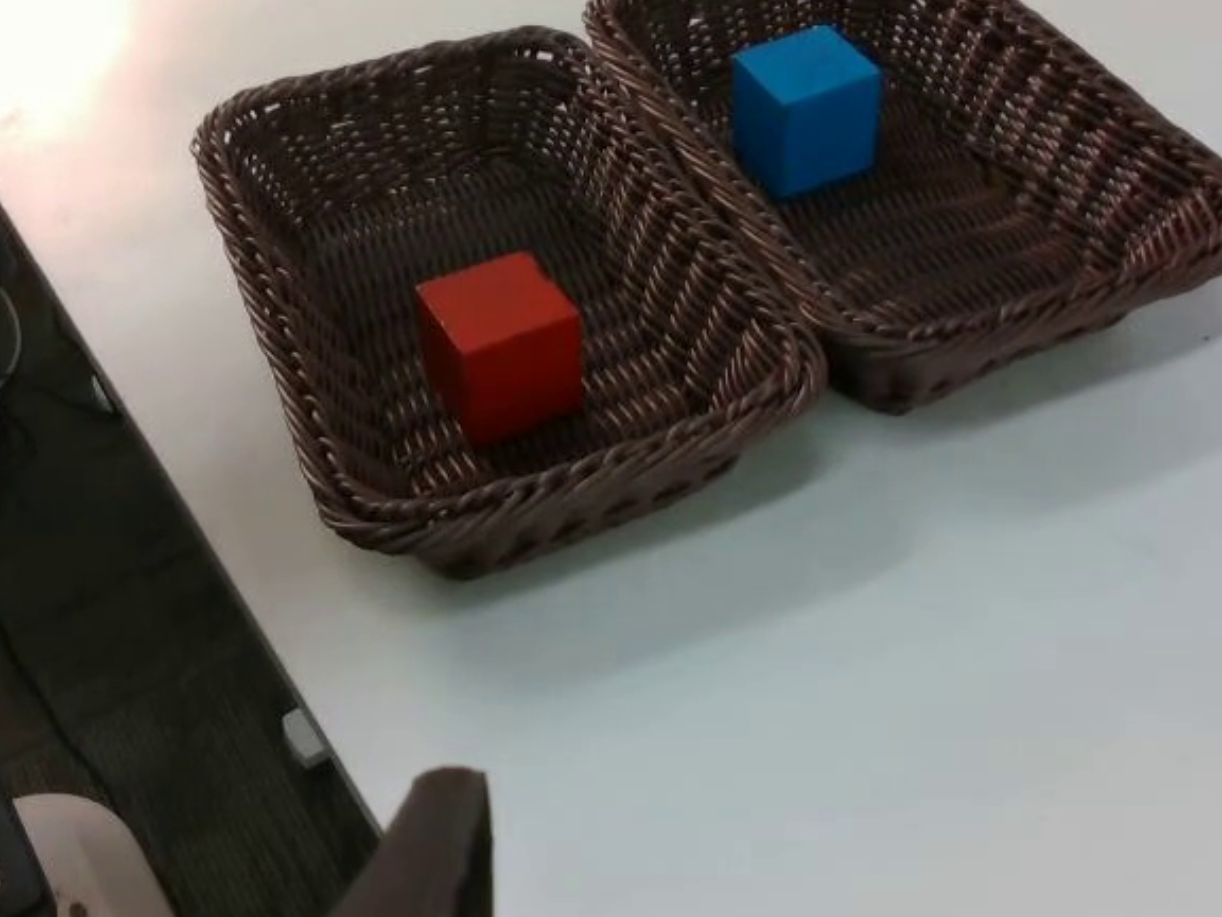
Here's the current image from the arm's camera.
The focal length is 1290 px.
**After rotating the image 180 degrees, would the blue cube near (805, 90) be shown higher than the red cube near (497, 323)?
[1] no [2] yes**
[1] no

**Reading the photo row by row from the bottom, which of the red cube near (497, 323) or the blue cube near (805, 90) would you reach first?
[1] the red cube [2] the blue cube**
[1] the red cube

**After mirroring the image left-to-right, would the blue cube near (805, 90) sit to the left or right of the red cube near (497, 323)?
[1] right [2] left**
[2] left

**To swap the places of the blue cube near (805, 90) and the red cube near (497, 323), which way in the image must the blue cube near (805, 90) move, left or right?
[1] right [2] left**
[2] left

